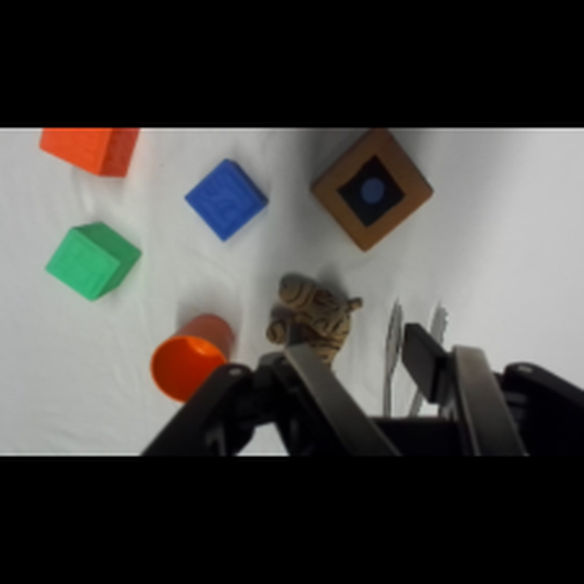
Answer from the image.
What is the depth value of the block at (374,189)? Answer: 313 millimeters
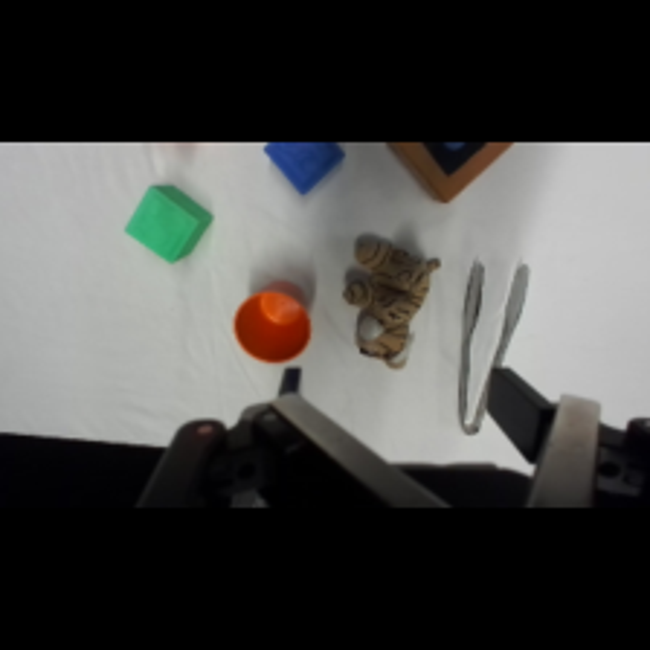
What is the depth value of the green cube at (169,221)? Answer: 359 millimeters
